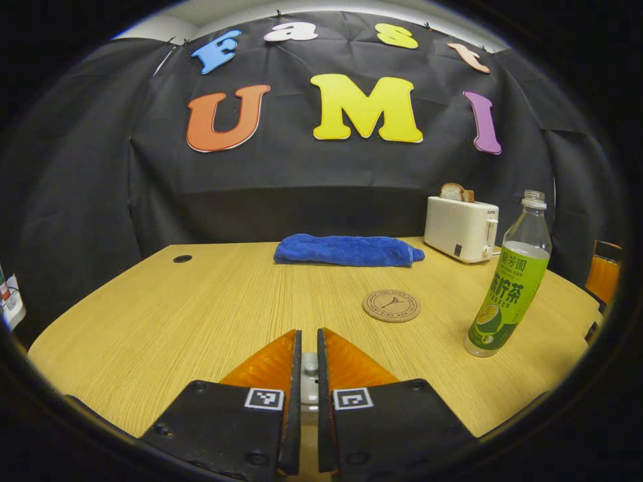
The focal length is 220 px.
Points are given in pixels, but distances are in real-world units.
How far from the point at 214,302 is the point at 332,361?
274mm

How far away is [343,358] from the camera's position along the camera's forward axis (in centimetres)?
10.3

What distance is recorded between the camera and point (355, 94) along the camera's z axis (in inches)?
20.51

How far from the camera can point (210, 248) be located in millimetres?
592

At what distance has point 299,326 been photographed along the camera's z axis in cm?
26.1

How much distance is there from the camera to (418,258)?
1.551ft

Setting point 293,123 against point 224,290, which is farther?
point 293,123

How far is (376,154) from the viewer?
1.885 ft

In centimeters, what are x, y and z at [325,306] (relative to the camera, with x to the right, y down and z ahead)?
(0.7, 11.2, 31.1)

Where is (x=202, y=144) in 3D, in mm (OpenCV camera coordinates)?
(-385, -366, 562)

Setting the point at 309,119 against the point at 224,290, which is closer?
the point at 224,290

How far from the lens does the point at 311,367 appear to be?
95 millimetres

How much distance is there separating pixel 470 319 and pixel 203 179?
77.5cm

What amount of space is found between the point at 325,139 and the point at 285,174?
0.169 m

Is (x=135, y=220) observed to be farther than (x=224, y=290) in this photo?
Yes

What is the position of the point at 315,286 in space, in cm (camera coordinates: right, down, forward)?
(-1.1, 9.2, 37.6)

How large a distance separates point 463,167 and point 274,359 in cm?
76.7

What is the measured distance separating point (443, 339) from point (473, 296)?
0.150 m

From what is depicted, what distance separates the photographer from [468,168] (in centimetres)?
56.0

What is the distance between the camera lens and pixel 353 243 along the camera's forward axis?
512mm

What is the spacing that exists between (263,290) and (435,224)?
480mm
